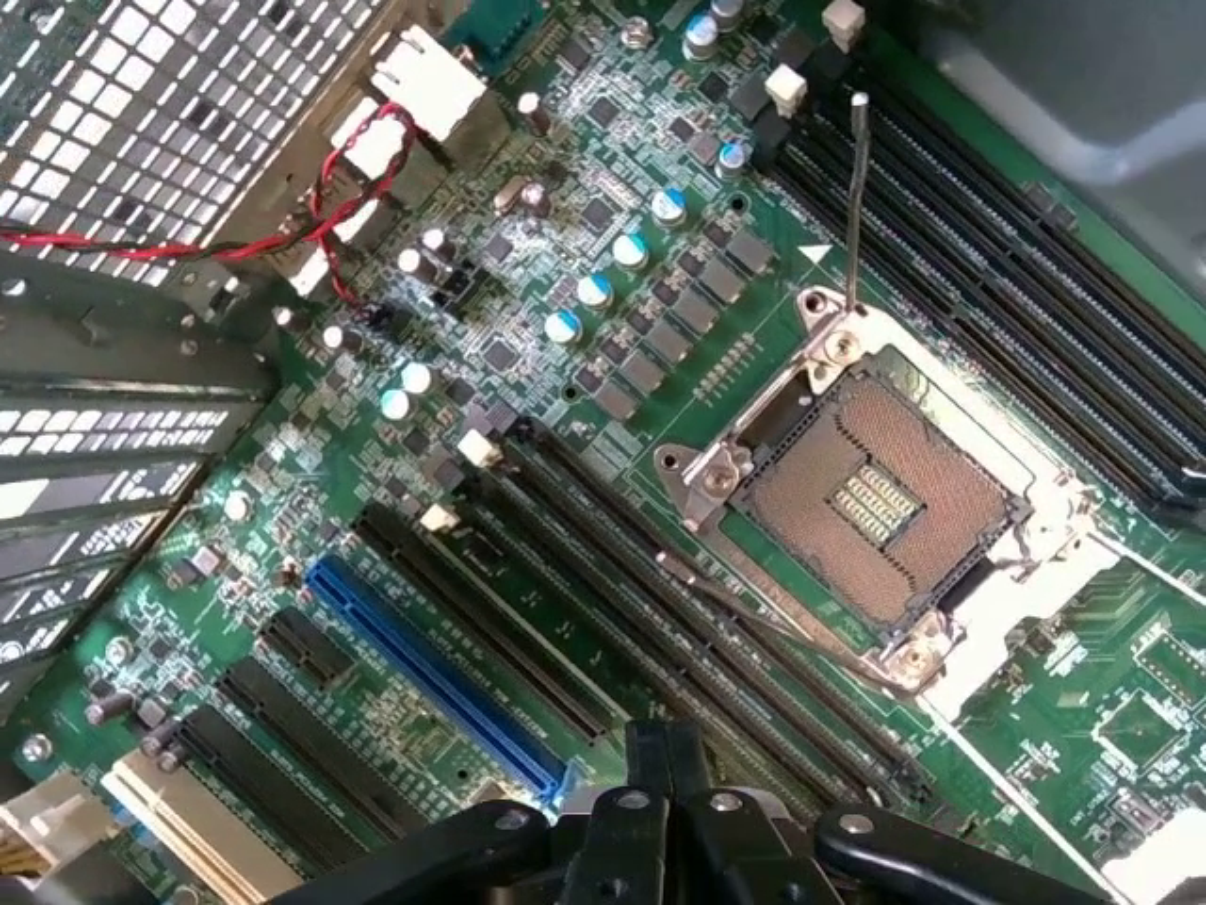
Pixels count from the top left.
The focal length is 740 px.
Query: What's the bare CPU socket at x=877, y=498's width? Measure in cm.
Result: 5.8
